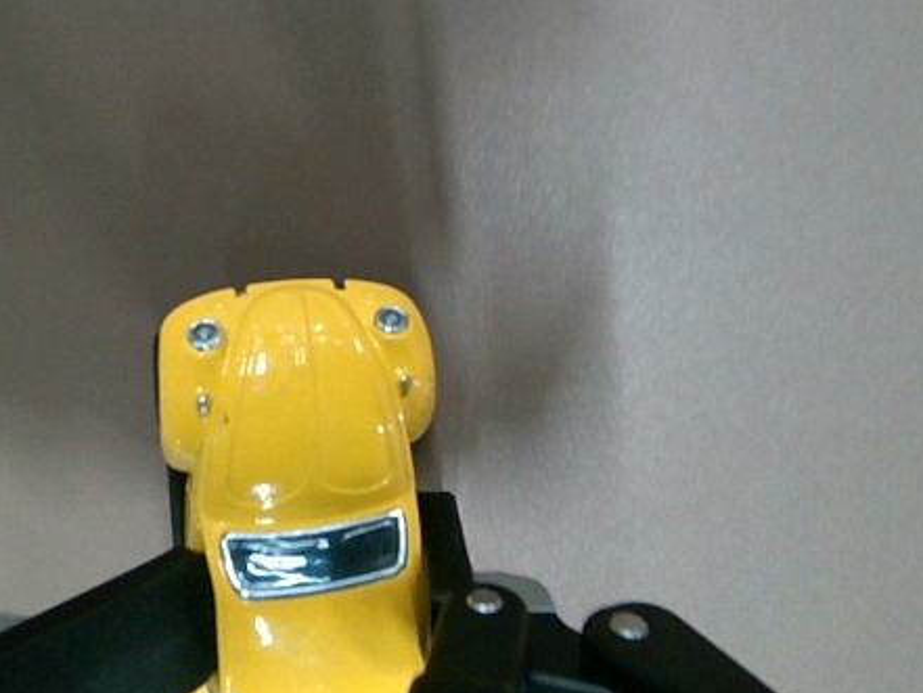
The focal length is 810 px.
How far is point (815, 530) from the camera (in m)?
0.165
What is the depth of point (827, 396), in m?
0.158
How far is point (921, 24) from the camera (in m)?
0.140
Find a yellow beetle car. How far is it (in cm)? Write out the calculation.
Pixel: (296, 384)
Opposite edges: (187, 507), (415, 507)
Size in the image = 415 - 187 = 228 px
True size ≈ 3.6 cm
Distance from the camera = focal length · true size / size in the image = 810 · 3.6 / 228 = 12.8 cm
